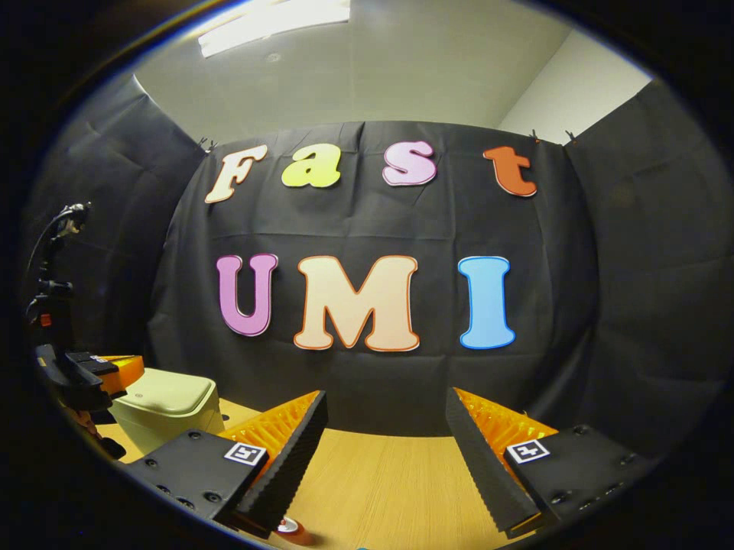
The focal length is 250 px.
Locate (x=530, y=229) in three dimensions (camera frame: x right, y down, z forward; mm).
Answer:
(548, -181, 682)

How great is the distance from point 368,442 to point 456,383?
353 millimetres

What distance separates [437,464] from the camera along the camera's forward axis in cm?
45.1

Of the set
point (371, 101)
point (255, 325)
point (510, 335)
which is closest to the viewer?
point (510, 335)

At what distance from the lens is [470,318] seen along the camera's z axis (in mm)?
643

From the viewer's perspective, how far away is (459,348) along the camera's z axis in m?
0.634

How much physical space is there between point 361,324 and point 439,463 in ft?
1.725

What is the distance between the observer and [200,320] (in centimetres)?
76.7

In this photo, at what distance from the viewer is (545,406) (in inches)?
21.76

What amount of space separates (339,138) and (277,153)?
0.925 ft

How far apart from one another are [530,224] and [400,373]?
0.701 metres

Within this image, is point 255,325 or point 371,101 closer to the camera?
point 255,325

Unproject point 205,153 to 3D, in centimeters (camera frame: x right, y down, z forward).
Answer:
(-87.2, -72.7, 92.6)

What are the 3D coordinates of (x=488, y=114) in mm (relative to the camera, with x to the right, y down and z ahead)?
(1204, -1927, 1780)

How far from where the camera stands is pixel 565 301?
1.971ft

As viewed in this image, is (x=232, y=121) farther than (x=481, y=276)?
Yes

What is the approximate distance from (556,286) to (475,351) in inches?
14.46

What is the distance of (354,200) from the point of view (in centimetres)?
80.4

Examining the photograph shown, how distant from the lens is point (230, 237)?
0.805 meters

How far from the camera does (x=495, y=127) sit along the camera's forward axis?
1957 mm

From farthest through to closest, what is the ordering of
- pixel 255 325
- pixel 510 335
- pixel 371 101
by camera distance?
pixel 371 101 > pixel 255 325 > pixel 510 335

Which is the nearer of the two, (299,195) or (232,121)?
(299,195)

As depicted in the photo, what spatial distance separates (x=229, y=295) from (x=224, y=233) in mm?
278
